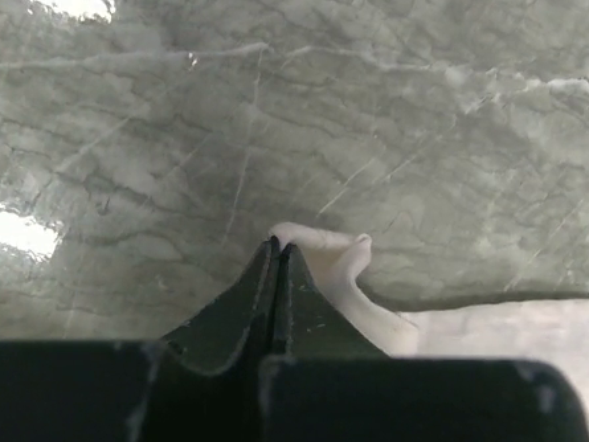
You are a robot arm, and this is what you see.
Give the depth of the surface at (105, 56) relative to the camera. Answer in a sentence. The camera is 15.3 centimeters from the surface at (105, 56).
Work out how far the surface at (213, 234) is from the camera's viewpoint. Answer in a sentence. It's about 18.0 centimeters away.
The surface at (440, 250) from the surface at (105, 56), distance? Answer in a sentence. They're about 14.2 centimeters apart.
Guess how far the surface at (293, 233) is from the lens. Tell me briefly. 18.8 centimeters or so.
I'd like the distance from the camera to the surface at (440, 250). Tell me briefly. Looks like 20.9 centimeters.
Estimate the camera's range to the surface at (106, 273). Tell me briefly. Roughly 17.3 centimeters.
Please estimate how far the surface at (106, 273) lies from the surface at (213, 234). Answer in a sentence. They're about 3.7 centimeters apart.
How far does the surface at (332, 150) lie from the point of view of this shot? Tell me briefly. Approximately 18.3 centimeters.
